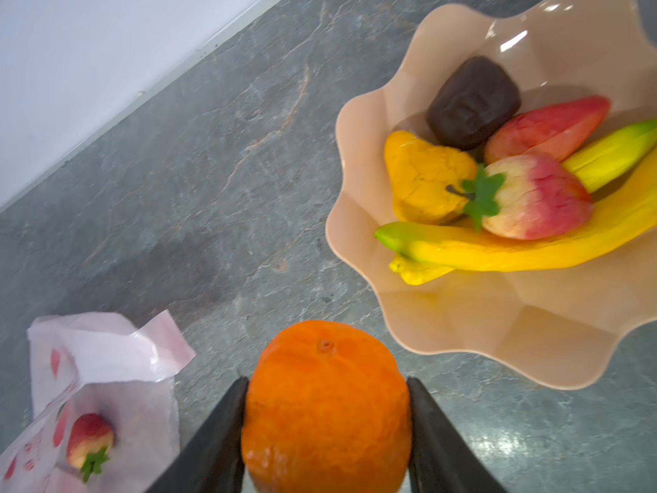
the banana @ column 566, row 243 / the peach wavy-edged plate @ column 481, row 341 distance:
8.4 cm
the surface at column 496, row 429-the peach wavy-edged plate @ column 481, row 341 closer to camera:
The peach wavy-edged plate @ column 481, row 341
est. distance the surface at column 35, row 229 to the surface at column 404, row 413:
77.9 cm
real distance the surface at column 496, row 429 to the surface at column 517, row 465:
2.8 cm
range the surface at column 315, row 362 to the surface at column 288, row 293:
24.6 cm
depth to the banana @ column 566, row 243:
18.7 cm
